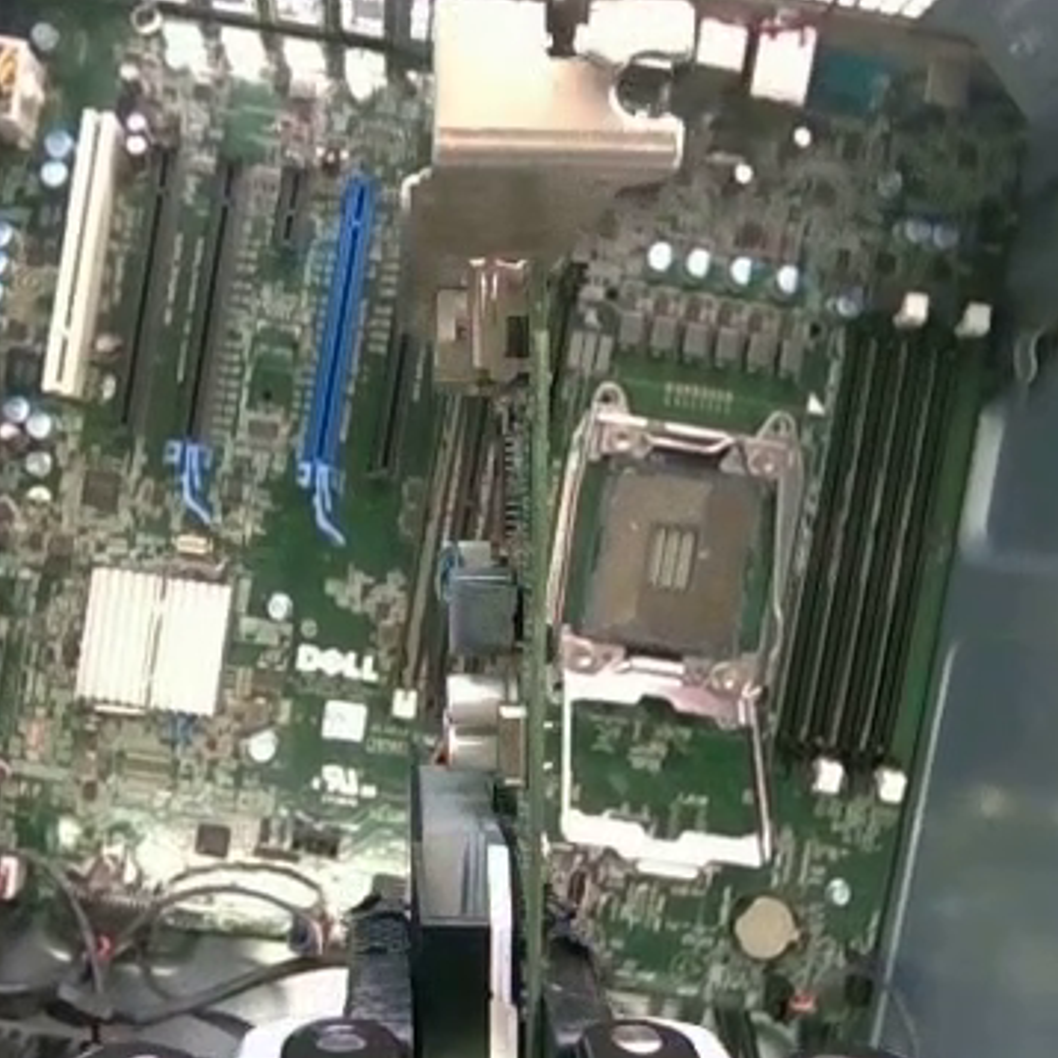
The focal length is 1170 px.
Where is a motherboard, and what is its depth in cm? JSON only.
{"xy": [288, 601], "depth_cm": 37.0}
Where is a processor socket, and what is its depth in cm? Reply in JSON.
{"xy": [663, 580], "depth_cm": 37.2}
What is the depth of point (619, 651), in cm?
37.2
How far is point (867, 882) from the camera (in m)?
0.381
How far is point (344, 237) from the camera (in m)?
0.357
